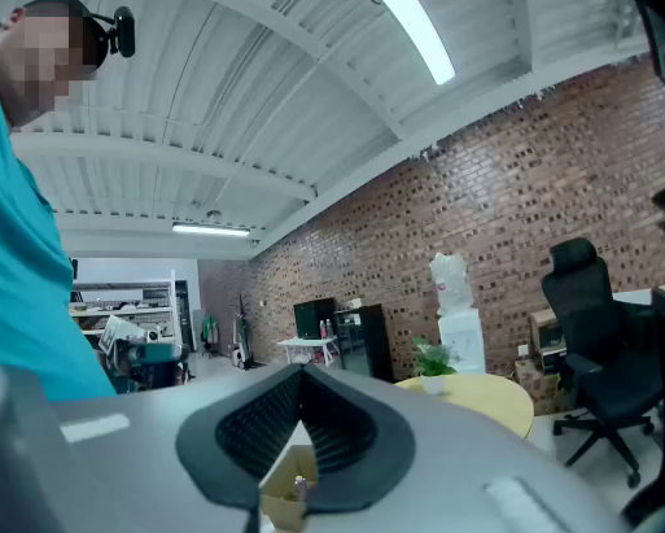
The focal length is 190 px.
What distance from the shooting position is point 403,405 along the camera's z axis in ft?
0.22

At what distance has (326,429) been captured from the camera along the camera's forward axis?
8.2 centimetres

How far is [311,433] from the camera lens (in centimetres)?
9.1

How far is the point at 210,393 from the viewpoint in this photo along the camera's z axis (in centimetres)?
6.6

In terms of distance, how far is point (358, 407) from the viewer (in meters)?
0.07

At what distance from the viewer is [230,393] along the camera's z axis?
69 millimetres

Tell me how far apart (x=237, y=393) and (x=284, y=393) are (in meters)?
0.03

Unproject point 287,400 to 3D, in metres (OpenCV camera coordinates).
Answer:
(-0.022, 0.069, 0.087)

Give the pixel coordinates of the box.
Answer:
(279, 499)

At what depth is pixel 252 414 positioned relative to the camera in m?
0.07

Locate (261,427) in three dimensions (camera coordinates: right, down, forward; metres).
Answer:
(-0.030, 0.073, 0.069)

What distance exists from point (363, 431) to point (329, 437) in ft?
0.10

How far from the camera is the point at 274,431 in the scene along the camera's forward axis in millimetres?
78
